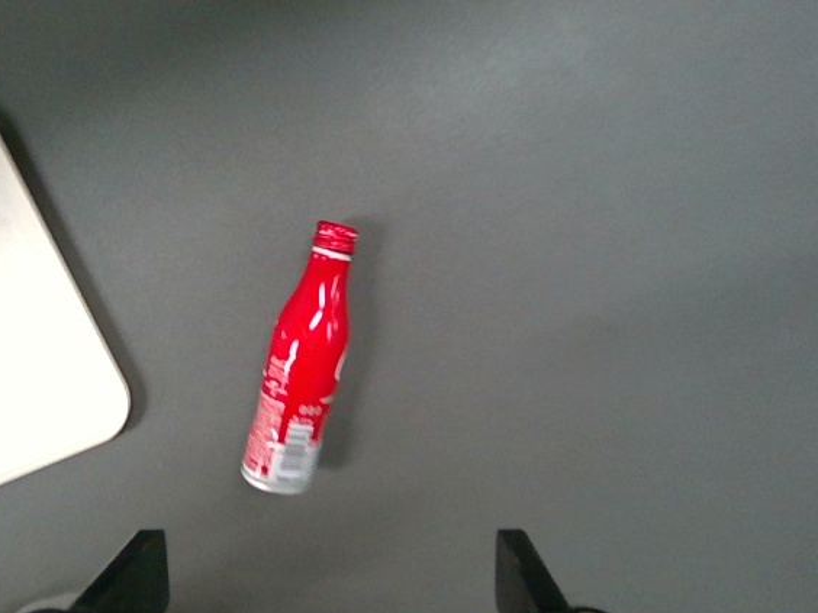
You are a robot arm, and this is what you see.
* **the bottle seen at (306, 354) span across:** 2.0 inches
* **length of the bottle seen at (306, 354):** 7.4 inches
